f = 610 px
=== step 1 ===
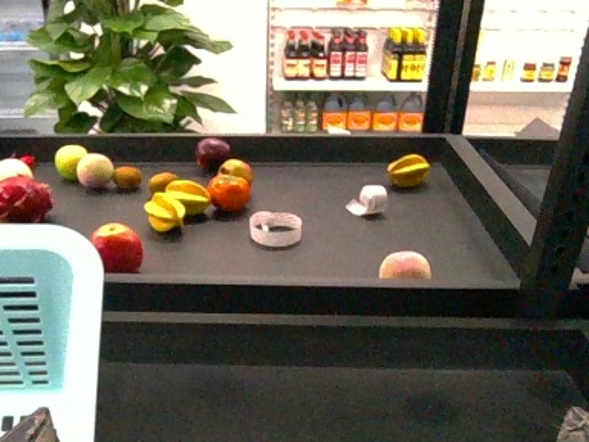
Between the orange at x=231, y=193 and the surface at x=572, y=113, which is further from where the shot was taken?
the orange at x=231, y=193
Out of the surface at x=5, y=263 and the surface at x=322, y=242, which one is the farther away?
the surface at x=322, y=242
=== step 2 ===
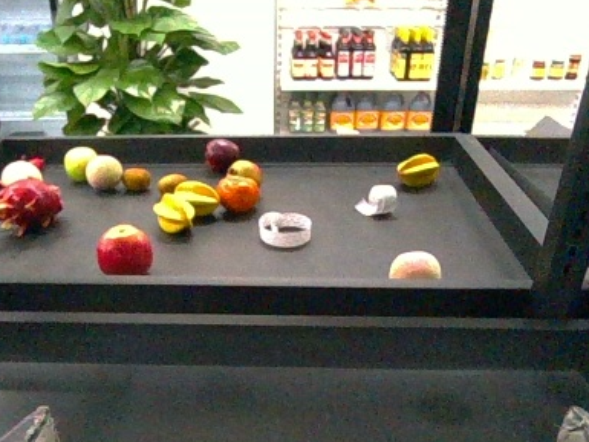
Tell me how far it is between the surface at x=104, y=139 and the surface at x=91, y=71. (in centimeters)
83.3 centimeters
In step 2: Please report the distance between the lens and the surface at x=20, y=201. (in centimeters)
113.3 centimeters
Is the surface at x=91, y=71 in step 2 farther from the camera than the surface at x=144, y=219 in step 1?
yes
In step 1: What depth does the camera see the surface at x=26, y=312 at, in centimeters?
37.9 centimeters
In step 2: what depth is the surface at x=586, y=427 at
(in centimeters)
9.3 centimeters
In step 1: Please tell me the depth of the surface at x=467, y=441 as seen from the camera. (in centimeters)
69.7 centimeters
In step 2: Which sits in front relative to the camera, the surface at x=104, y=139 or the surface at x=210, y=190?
the surface at x=210, y=190
